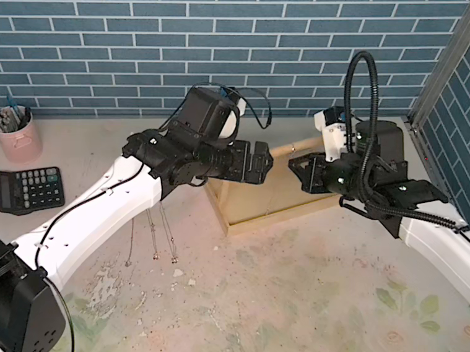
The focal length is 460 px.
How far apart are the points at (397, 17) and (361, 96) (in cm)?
23.9
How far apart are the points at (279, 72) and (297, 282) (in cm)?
51.5
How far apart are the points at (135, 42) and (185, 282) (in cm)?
56.3
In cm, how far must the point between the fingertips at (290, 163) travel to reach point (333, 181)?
12.6
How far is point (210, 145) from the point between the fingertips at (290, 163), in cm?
24.2
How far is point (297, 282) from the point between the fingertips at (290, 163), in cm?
26.4
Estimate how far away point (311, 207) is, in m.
1.022
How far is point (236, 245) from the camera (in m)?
0.996
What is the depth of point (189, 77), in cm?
116.2
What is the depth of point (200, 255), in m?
0.978
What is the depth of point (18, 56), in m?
1.119
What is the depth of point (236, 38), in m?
1.071
